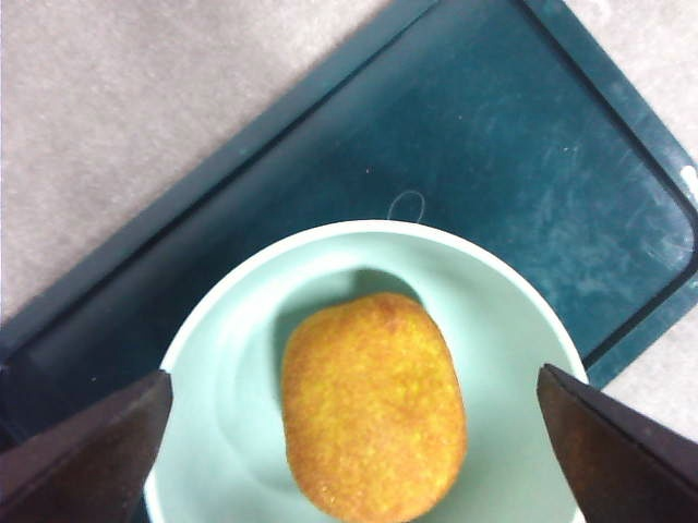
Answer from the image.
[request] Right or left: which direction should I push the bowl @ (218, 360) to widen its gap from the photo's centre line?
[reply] left
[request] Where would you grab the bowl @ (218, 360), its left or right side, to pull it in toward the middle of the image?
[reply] right
